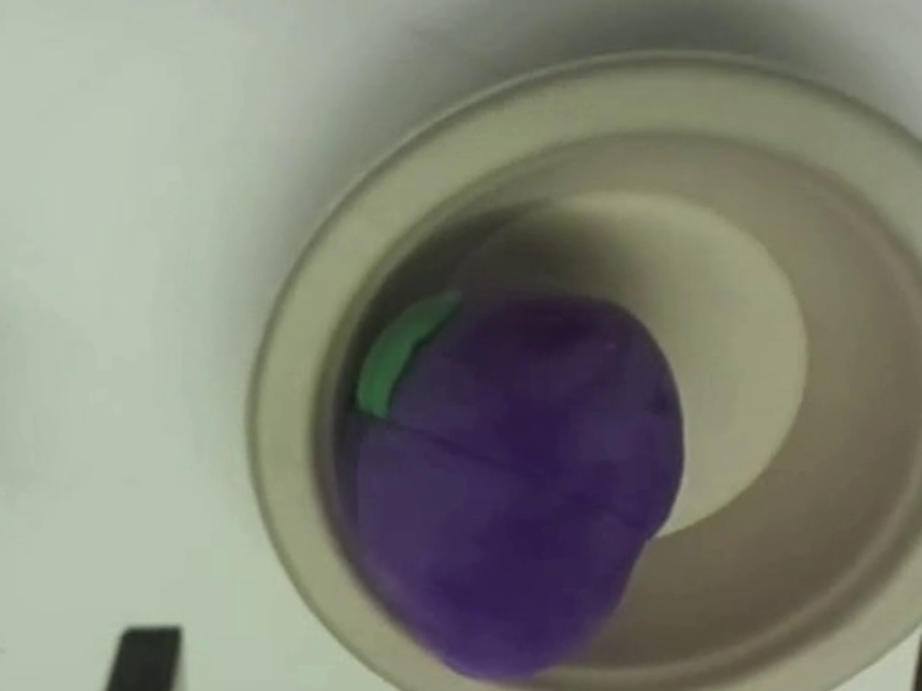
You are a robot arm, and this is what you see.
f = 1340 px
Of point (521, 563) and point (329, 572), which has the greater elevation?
point (521, 563)
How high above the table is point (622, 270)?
0 mm
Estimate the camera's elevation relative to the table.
296 mm
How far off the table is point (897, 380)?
27 mm
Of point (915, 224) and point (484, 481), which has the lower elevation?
point (915, 224)
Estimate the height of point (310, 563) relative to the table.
34 mm
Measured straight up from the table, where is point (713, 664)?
38 mm
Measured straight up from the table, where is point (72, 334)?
0 mm
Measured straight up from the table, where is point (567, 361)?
55 mm
